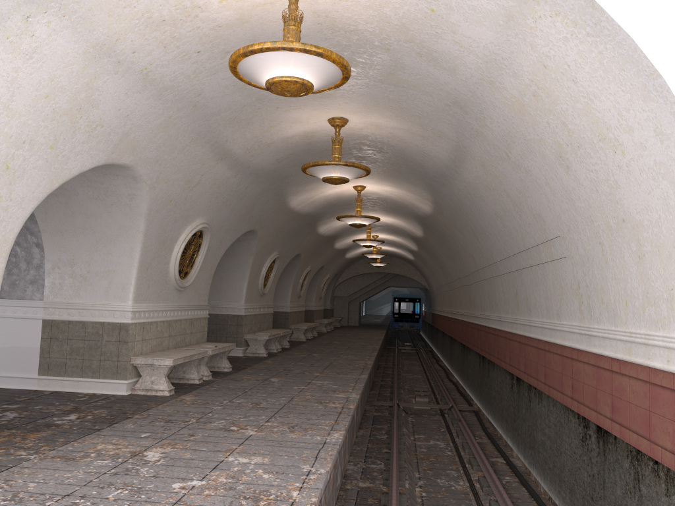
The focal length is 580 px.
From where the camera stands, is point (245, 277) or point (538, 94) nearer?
point (538, 94)

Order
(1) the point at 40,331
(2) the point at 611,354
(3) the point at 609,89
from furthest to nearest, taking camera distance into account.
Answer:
(1) the point at 40,331, (2) the point at 611,354, (3) the point at 609,89

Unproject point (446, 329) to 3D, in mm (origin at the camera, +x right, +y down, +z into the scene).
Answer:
(4242, 2986, 22728)

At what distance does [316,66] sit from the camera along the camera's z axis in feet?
15.0

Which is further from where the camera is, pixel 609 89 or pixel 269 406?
pixel 269 406

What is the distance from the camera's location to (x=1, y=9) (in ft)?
13.1

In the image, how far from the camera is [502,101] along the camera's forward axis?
5595 mm

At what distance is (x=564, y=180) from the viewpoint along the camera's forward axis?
5570mm

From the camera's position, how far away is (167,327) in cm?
934

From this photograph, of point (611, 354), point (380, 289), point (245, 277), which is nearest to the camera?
point (611, 354)

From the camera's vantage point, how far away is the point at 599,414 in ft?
18.2

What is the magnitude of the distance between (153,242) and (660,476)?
6.70 m

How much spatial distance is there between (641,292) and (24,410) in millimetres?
6510

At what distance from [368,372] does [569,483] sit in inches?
206

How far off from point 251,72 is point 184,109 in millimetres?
2213

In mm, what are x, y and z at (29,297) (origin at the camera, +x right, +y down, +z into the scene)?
(-4337, 627, 8244)

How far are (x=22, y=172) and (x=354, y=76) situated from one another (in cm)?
366

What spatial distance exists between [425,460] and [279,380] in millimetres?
2735

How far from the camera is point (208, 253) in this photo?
10780 mm

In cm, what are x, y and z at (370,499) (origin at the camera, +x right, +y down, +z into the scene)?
(41, 302, 715)

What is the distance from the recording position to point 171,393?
813 centimetres

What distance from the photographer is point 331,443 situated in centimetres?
569
